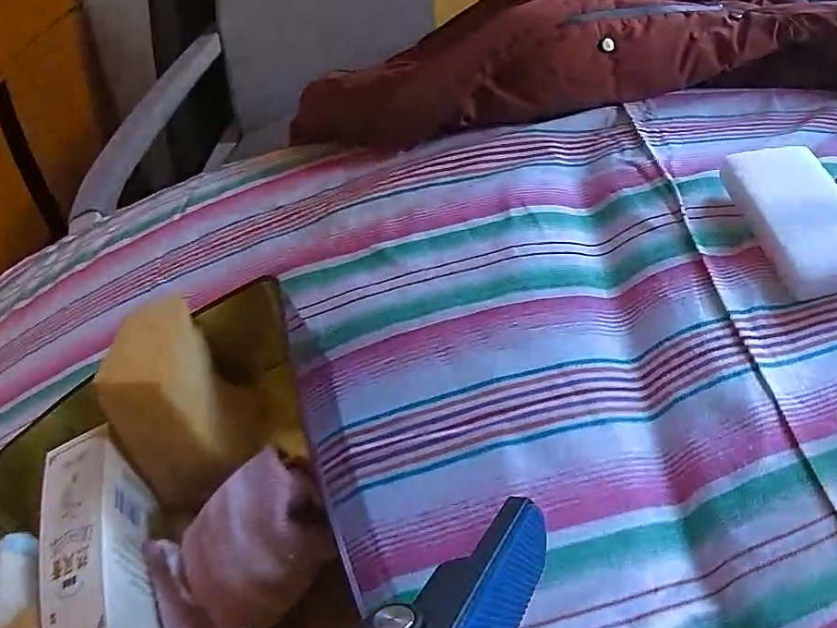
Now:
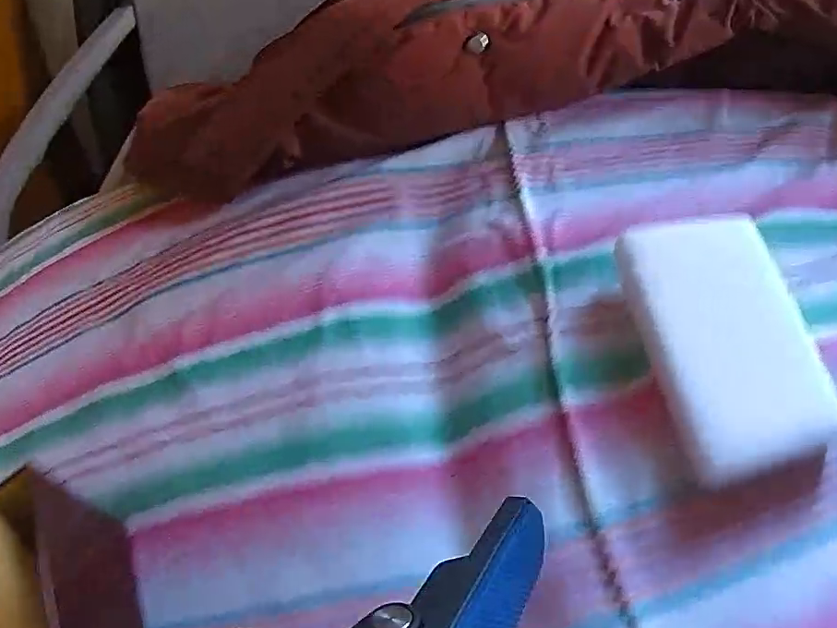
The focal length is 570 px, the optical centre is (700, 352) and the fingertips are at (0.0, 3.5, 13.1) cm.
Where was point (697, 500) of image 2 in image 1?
[793, 307]
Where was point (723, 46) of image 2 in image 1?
[771, 54]
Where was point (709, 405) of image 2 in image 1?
[797, 246]
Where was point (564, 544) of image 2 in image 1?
[709, 331]
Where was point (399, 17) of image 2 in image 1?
[558, 21]
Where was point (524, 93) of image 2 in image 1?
[638, 82]
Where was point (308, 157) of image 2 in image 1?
[477, 120]
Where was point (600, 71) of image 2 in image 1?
[688, 70]
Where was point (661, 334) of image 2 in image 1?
[761, 209]
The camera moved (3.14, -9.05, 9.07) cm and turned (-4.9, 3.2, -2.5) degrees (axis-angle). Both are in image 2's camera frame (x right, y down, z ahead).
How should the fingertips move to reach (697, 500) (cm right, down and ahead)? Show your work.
Match in image 1: (793, 307)
Lens distortion: small
Without the rotation = (793, 307) rotated by (4.9, -3.2, 2.5) degrees = (764, 261)
Parallax in y = 261 − 500 = -239 px
Pixels from centre = 261 − 352 = -91 px
Depth = (focal length × move down − pixels from centre × move ahead) / parallax = (570 × (-9.05) − (-91) × 9.07) / (-239) = (-5158.5 − (-825.37)) / (-239) = -4333.13 / (-239) = 18.1 cm
Right of the camera = (x − centre x) × depth / focal length = (697 − 700) × 18.1 / 570 = -0.1 cm
Down from the camera = (y − centre y) × depth / focal length = (500 − 352) × 18.1 / 570 = 4.7 cm
Offset = (right, down, depth) − fingertips = (-0.1, 4.7, 18.1) − (0.0, 3.5, 13.1) = (-0.1, 1.2, 5.0) cm
Between the fingers? no
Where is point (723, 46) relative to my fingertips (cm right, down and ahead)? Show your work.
Match in image 1: (771, 54)
Lens distortion: too large to triangulate
Estimated depth ≈ 28.8 cm
Right of the camera ≈ 1.3 cm
Down from the camera ≈ -17.2 cm
Offset = (right, down, depth) − fingertips = (1.3, -17.2, 28.8) − (0.0, 3.5, 13.1) = (1.3, -20.7, 15.7) cm
Between the fingers? no
